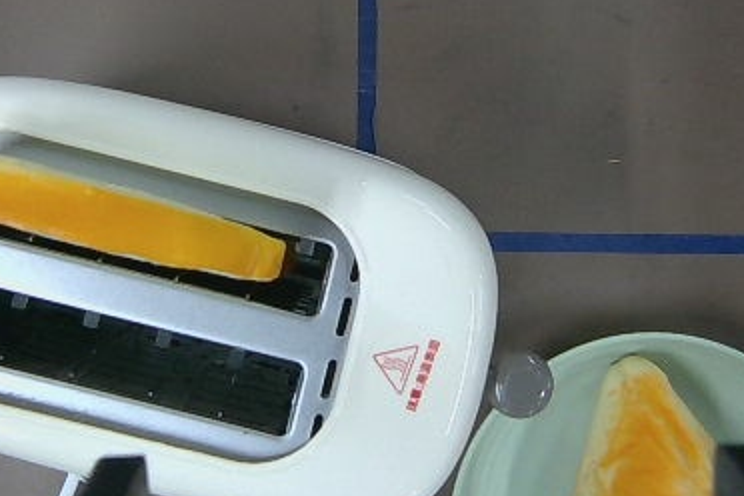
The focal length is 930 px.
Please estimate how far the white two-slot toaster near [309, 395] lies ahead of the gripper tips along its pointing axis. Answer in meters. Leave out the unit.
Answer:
0.152
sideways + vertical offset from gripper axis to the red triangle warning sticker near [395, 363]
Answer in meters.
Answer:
right 0.001 and down 0.036
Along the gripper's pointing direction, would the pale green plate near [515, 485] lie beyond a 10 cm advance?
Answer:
yes
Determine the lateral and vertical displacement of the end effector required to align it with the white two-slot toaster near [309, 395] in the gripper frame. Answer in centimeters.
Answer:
left 2.8 and down 4.8
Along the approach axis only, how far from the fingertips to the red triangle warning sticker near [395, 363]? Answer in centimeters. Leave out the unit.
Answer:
15.0
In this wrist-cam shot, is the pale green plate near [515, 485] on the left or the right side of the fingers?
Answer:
right
